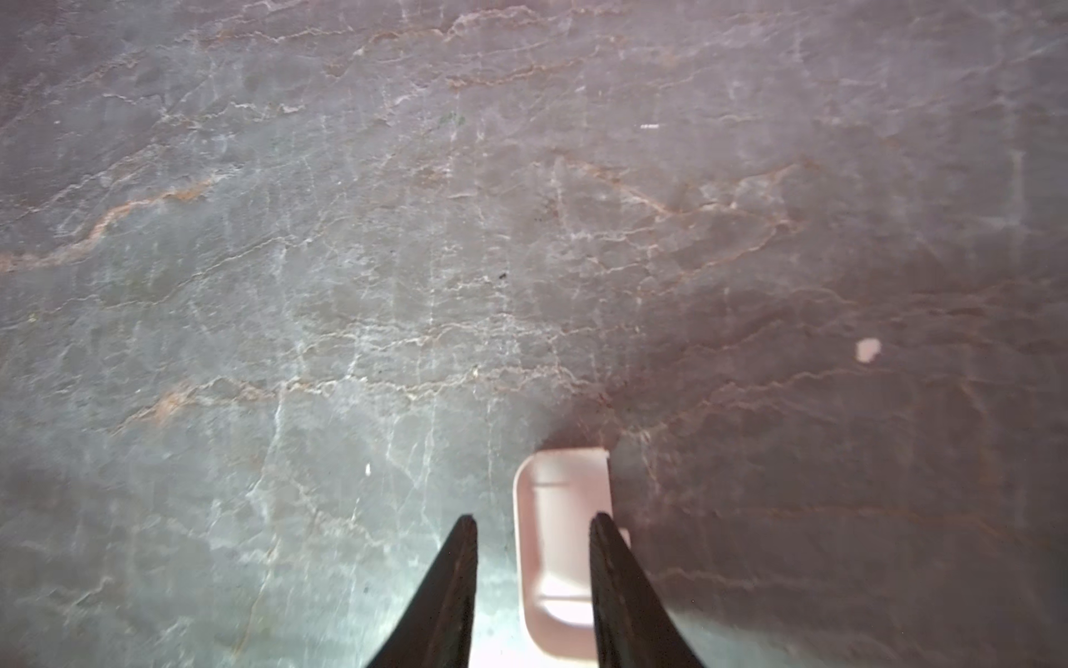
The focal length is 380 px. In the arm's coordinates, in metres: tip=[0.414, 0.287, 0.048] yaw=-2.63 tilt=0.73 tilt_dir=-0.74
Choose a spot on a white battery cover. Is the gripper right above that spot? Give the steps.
White battery cover: at (560, 521)
Going straight down, the gripper lands at: (548, 511)
Gap right in the image ≈ 0.004 m
Gap up in the image ≈ -0.002 m
Image right, in the arm's axes = (cos(yaw), sin(yaw)) = (cos(-2.63), sin(-2.63)) = (-0.872, -0.490)
Image up, in the arm's axes = (-sin(yaw), cos(yaw)) = (0.490, -0.872)
Move = gap right × image right + gap up × image up = 0.004 × (-0.872, -0.490) + (-0.002) × (0.490, -0.872) = (-0.004, 0.000) m
New position = tip + move = (0.414, 0.287) + (-0.004, 0.000) = (0.410, 0.287) m
Distance to move = √((-0.004)² + 0.000²) = 0.004 m
Lined up (within 0.02 m)? 0.004 < 0.02, so yes
